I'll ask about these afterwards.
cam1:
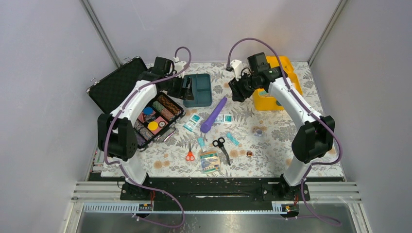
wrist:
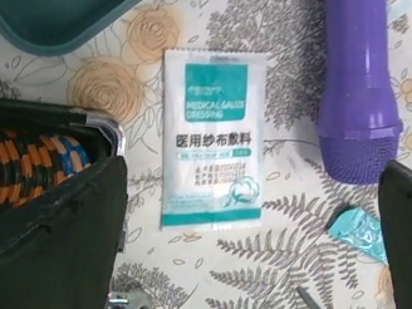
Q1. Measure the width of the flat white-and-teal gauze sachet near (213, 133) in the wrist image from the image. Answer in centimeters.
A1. 5.8 centimeters

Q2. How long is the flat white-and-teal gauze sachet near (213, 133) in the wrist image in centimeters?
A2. 9.9 centimeters, roughly.

